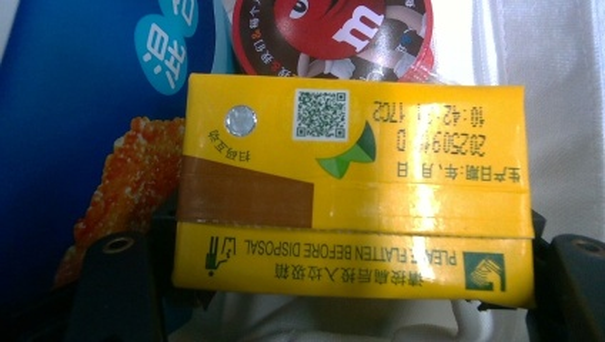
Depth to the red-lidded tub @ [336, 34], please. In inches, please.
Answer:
About 3.6 inches from the camera.
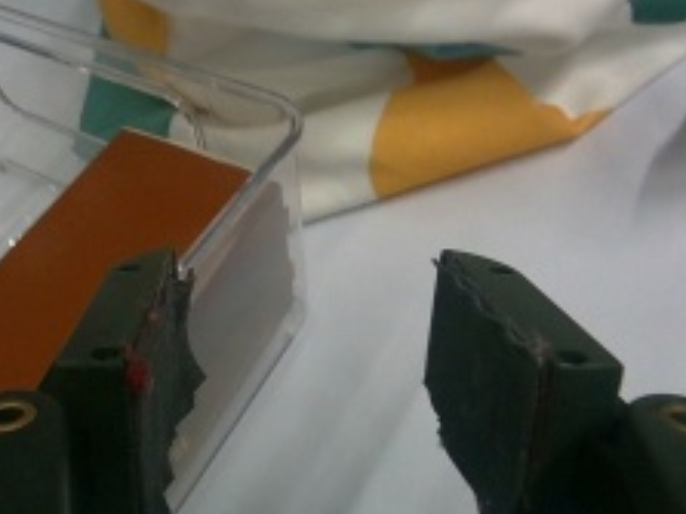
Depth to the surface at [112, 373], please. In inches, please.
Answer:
About 2.6 inches from the camera.
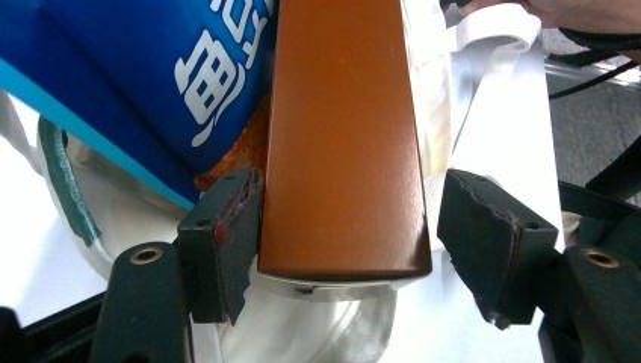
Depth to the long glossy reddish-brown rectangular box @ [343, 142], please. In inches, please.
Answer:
About 4.4 inches from the camera.
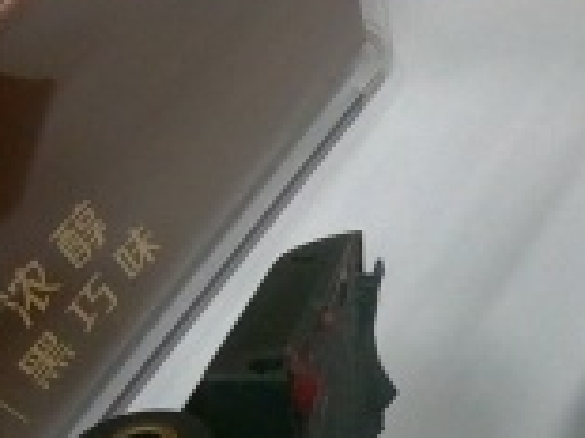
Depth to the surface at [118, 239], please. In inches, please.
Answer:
About 4.4 inches from the camera.
